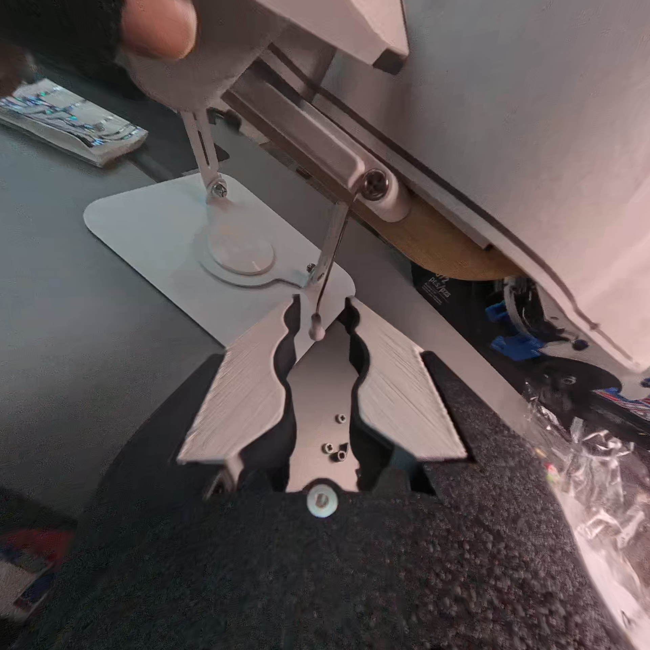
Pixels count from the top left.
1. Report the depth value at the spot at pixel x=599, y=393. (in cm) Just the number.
28.4
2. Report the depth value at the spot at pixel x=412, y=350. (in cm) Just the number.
9.6
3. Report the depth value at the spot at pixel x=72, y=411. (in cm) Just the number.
16.2
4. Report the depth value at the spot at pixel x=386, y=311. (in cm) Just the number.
32.3
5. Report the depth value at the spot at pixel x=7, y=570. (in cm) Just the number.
10.1
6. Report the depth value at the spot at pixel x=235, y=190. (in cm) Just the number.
31.9
